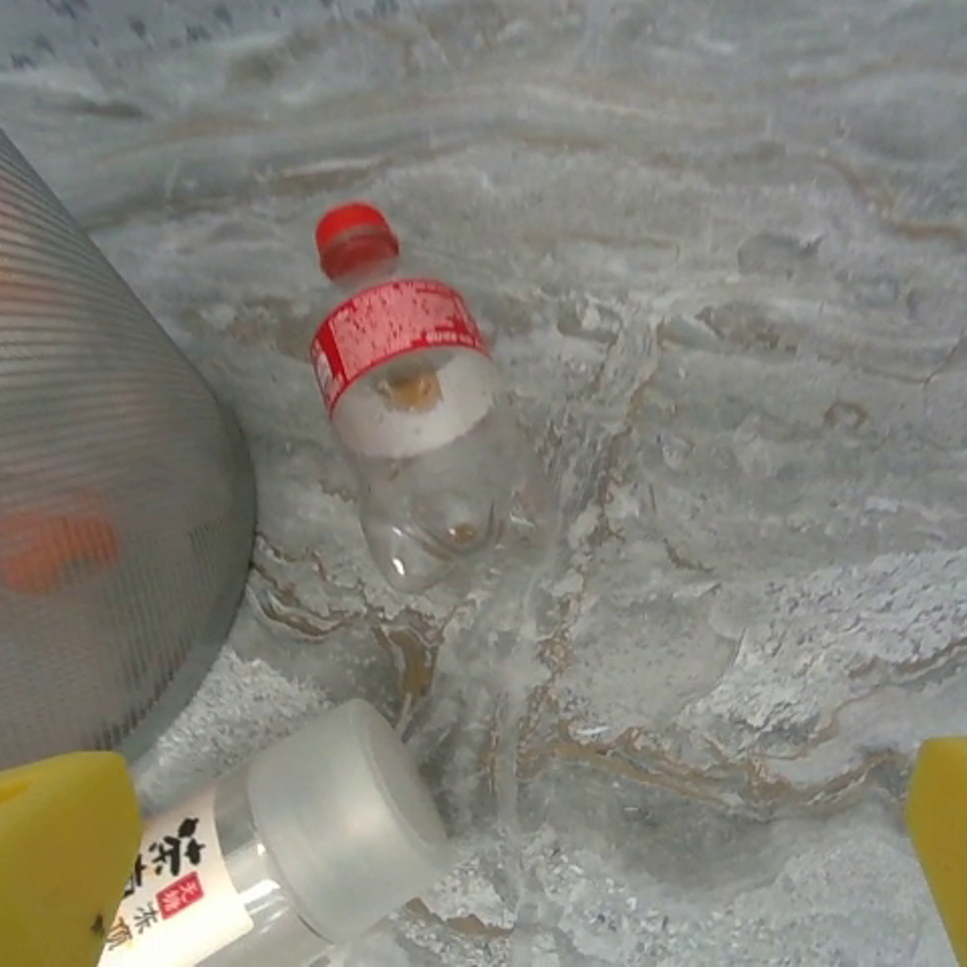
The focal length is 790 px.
- distance from fingertips to the white-capped bottle near <277, 865>: 14.1 centimeters
- claw tip to the red-capped bottle near <424, 422> distance: 18.3 centimeters
